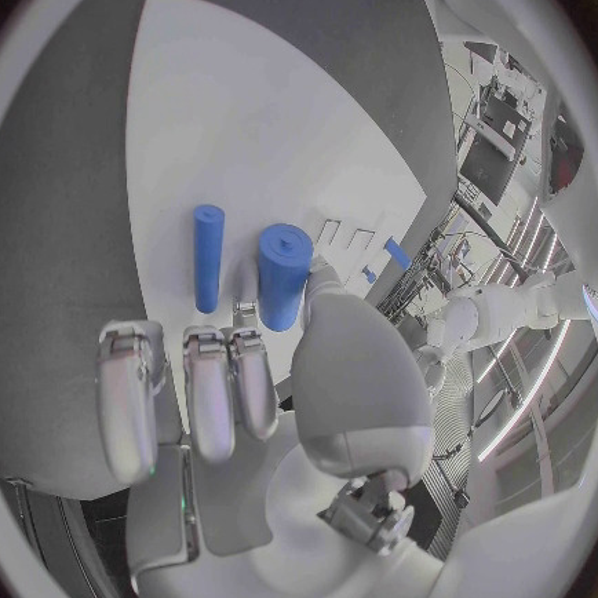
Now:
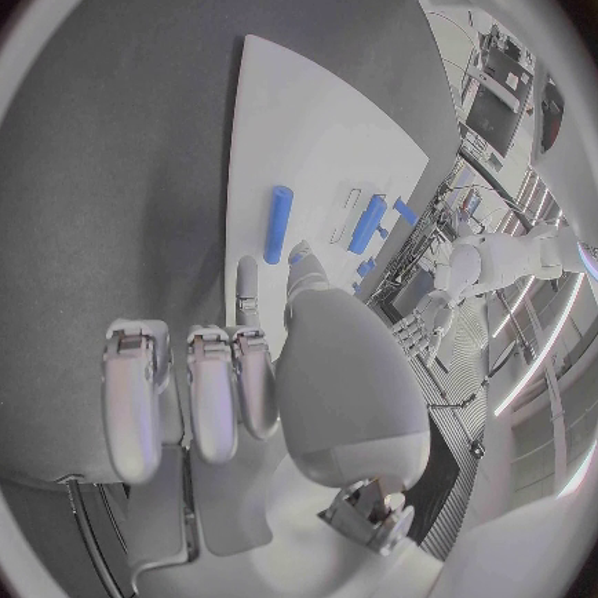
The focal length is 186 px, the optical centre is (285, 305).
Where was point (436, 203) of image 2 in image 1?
[427, 249]
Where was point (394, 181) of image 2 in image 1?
[386, 217]
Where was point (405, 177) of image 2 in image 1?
[399, 214]
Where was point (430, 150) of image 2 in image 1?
[428, 188]
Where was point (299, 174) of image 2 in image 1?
[250, 186]
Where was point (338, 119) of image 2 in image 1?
[311, 116]
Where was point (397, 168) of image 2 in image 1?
[391, 202]
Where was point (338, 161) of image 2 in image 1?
[311, 177]
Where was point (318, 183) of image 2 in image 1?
[282, 204]
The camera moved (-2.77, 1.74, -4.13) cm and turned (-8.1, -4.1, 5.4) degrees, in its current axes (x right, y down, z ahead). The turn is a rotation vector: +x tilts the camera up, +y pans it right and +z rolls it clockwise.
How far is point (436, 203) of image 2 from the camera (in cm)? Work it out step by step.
In image 1: (427, 249)
Lens distortion: too large to triangulate
Depth ~ 53.1 cm
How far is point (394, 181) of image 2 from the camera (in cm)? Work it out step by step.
In image 1: (386, 217)
Lens distortion: too large to triangulate
Depth ~ 21.8 cm
